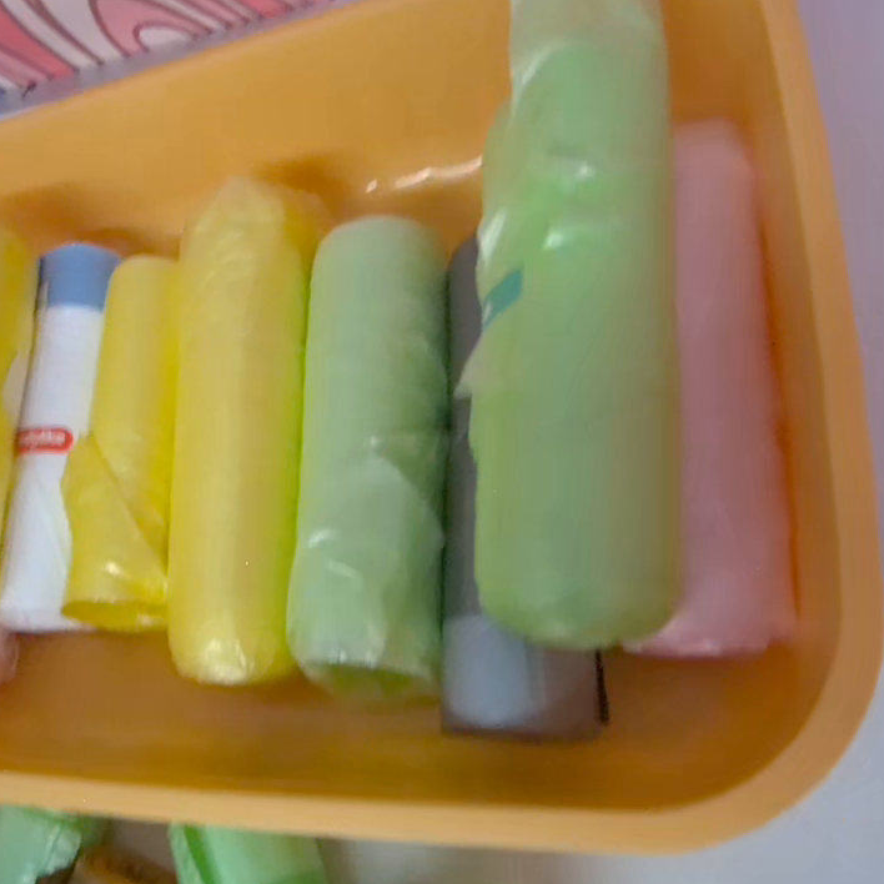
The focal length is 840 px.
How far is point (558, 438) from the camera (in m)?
0.195
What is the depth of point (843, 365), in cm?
18.9
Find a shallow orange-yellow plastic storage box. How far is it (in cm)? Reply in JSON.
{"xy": [351, 105], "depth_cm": 32.0}
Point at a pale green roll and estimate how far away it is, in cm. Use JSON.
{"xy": [376, 329], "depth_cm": 27.1}
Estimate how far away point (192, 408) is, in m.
0.293
